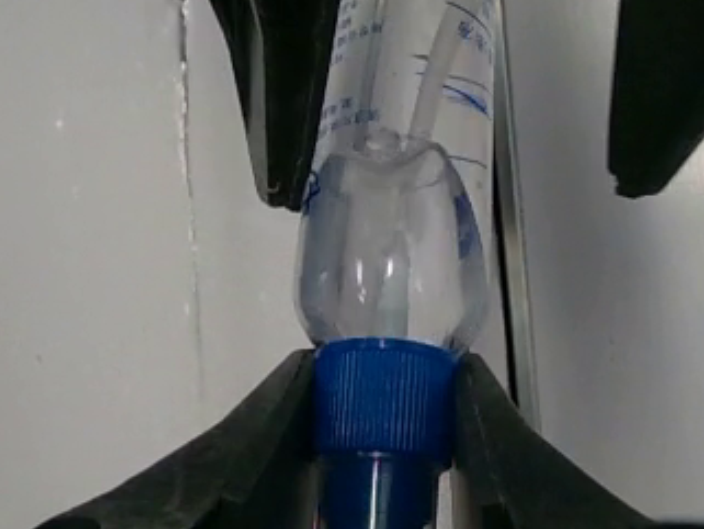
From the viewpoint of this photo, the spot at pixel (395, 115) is 135 mm away.
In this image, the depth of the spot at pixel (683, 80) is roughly 152 mm.
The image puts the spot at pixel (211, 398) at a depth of 416 mm.
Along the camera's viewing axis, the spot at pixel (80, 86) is 453 mm out.
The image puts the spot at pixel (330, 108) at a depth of 138 mm.
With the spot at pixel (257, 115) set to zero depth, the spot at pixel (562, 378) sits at 234 mm.
